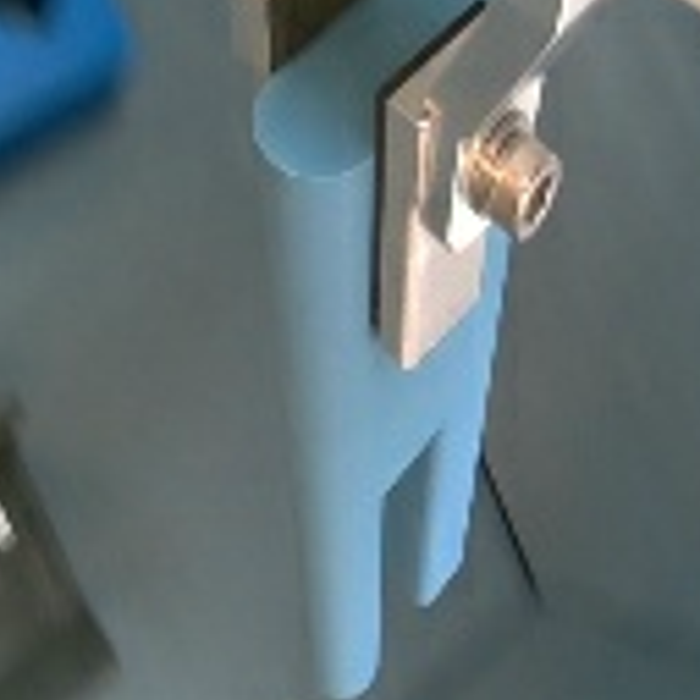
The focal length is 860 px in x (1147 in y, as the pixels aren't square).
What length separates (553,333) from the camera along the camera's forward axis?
52.9 centimetres

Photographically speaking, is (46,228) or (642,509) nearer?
(46,228)

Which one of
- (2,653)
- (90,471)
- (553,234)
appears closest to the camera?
(2,653)

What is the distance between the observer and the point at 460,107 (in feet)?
0.375

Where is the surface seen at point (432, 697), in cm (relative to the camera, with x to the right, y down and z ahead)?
(5.1, 16.0, 52.0)

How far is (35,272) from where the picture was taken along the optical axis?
457 mm

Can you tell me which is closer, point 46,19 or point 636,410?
point 46,19

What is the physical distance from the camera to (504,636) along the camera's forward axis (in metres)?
0.543

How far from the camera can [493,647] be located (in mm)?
539

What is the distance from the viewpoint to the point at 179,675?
0.455 m

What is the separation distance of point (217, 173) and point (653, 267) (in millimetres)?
258

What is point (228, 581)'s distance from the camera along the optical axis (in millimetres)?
476

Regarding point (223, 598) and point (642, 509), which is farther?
point (642, 509)

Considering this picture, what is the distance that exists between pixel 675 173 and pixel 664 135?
0.057 ft

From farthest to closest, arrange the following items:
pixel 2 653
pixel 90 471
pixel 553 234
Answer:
pixel 553 234
pixel 90 471
pixel 2 653

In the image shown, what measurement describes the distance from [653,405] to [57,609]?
0.348m

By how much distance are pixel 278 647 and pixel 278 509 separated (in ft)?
0.193

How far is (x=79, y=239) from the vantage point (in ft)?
1.545

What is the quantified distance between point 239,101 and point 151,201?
0.249ft

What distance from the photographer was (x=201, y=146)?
0.511 m

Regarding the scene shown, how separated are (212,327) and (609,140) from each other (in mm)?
242

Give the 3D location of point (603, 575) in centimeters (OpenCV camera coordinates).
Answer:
(16.0, 10.7, 54.0)

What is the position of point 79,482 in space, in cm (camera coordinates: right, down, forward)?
(-14.3, 5.3, 45.0)
